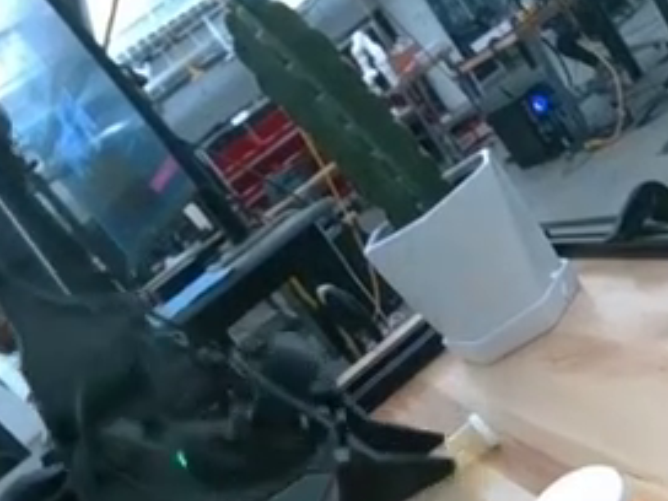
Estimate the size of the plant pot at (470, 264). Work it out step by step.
Actual size ≈ 13.7 cm
Opposite edges: (431, 210), (531, 338)
Size in pixels = √((531 − 431)² + (338 − 210)²) = 162 px
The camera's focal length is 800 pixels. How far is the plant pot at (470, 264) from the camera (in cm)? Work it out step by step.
Distance from the camera = focal length × actual size / size in pixels = 800 × 13.7 / 162 = 67.7 cm
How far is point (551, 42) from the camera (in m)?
4.819
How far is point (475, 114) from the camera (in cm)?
500.7
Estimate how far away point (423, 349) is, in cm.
80.5
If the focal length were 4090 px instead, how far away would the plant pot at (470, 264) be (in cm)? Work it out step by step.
Distance from the camera = focal length × actual size / size in pixels = 4090 × 13.7 / 162 = 345.9 cm
